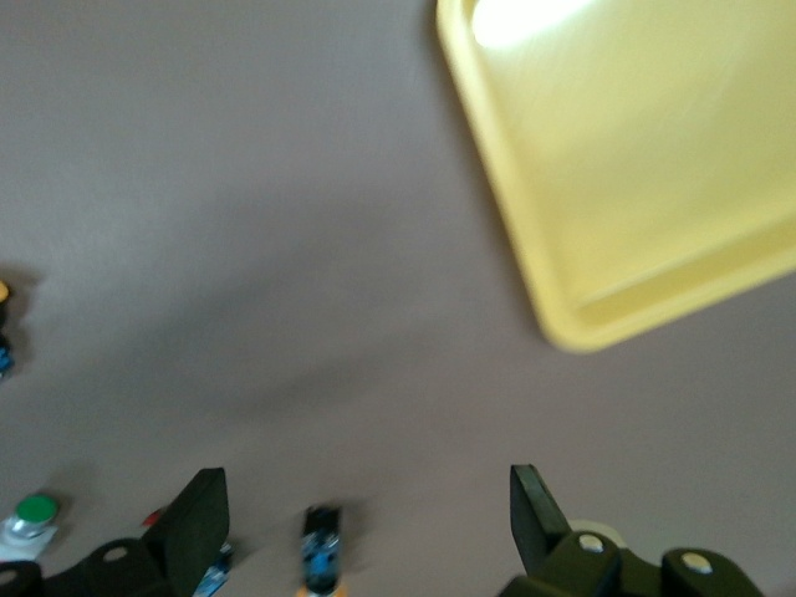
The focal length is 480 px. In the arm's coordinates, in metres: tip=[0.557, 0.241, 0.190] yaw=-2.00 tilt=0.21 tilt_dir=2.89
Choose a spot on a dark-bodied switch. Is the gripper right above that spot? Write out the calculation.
Dark-bodied switch: at (320, 554)
Spot straight below the gripper: (372, 299)
Offset right in the image ≈ -0.047 m
Offset up in the image ≈ -0.200 m
Image right, in the arm's axes = (cos(yaw), sin(yaw)) = (cos(-2.00), sin(-2.00)) = (-0.416, -0.909)
Image up, in the arm's axes = (-sin(yaw), cos(yaw)) = (0.909, -0.416)
Move = offset right · image right + offset up · image up = -0.047 · (-0.416, -0.909) + (-0.200) · (0.909, -0.416) = (-0.162, 0.126) m
Goal = tip + move = (0.557, 0.241) + (-0.162, 0.126) = (0.395, 0.367) m
Distance to move = √((-0.162)² + 0.126²) = 0.205 m
Lined up (within 0.02 m)? 0.205 ≥ 0.02, so no
